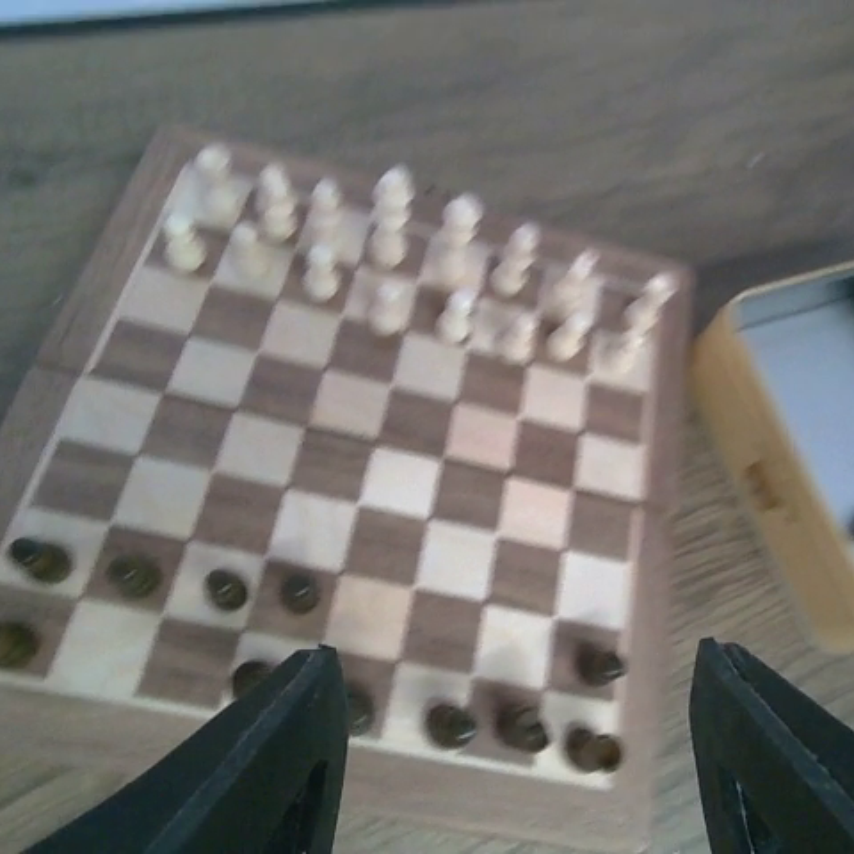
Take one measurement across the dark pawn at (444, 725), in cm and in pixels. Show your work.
True span ≈ 1.9 cm
Opposite edges: (427, 725), (475, 725)
Span in the image = 475 - 427 = 48 px
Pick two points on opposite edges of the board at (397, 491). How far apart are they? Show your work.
True span ≈ 28.4 cm
Opposite edges: (7, 423), (665, 539)
Span in the image = √((665 - 7)² + (539 - 423)²) = 668 px
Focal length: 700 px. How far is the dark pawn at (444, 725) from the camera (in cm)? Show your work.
Depth = focal length × true span / span in the image = 700 × 1.9 / 48 = 27.7 cm
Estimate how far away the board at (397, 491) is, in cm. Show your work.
Depth = focal length × true span / span in the image = 700 × 28.4 / 668 = 29.8 cm
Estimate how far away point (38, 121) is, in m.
0.36
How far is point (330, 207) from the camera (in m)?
0.31
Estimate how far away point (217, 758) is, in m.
0.06
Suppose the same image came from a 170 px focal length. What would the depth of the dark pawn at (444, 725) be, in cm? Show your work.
Depth = focal length × true span / span in the image = 170 × 1.9 / 48 = 6.7 cm
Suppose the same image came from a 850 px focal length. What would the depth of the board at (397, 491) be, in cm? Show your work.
Depth = focal length × true span / span in the image = 850 × 28.4 / 668 = 36.1 cm
